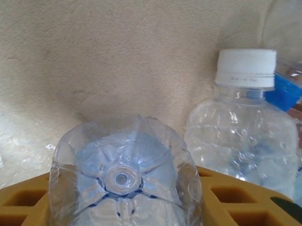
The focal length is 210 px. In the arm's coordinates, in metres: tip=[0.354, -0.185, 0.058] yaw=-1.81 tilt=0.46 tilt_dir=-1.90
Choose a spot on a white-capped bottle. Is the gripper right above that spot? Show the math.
White-capped bottle: at (242, 142)
Spot straight below the gripper: (96, 126)
Gap right in the picture: about 0.070 m
Gap up in the picture: about -0.005 m
Picture right, in the arm's axes = (cos(yaw), sin(yaw)) = (cos(-1.81), sin(-1.81)) = (-0.237, -0.972)
Picture up, in the arm's axes = (-sin(yaw), cos(yaw)) = (0.972, -0.237)
Move = gap right * picture right + gap up * picture up = 0.070 * (-0.237, -0.972) + (-0.005) * (0.972, -0.237) = (-0.021, -0.067) m
Target = tip + move = (0.354, -0.185) + (-0.021, -0.067) = (0.333, -0.252) m
Distance to move = sqrt((-0.021)^2 + (-0.067)^2) = 0.070 m
Lined up (within 0.02 m)? 0.070 >= 0.02, so no
